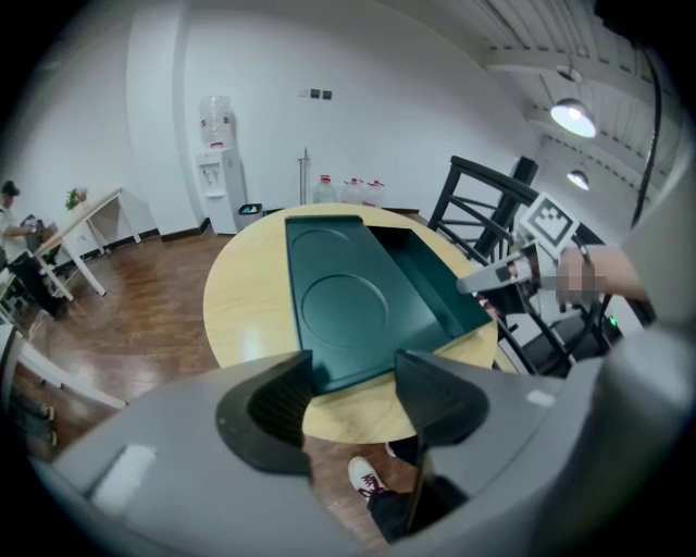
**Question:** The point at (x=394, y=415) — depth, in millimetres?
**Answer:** 137

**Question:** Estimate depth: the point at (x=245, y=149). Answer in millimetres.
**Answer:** 1157

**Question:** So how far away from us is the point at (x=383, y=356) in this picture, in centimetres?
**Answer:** 13.2

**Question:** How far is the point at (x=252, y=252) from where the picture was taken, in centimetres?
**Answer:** 29.5

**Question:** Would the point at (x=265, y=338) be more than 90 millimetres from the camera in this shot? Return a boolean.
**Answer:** true

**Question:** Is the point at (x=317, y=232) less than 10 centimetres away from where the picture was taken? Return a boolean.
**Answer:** false

